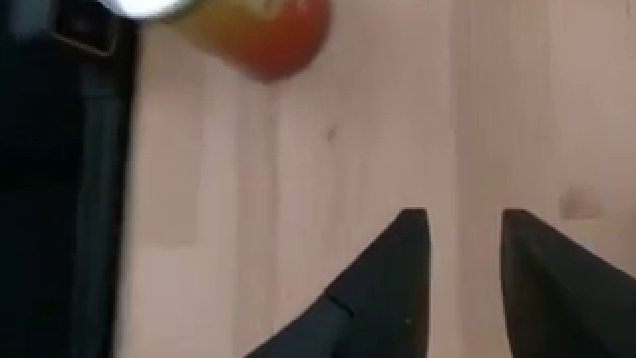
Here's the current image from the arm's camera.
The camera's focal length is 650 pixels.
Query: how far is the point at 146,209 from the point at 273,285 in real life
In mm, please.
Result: The distance is about 91 millimeters.
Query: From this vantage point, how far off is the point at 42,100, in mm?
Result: I'd estimate 493 millimeters.
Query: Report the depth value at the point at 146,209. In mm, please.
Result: Approximately 372 millimeters.
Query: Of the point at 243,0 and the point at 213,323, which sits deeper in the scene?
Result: That's the point at 213,323.
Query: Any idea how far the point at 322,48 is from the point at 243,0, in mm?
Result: approx 72 millimeters
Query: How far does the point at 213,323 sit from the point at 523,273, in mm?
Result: The distance is about 273 millimeters.
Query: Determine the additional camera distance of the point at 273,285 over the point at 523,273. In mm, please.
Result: Roughly 241 millimeters.
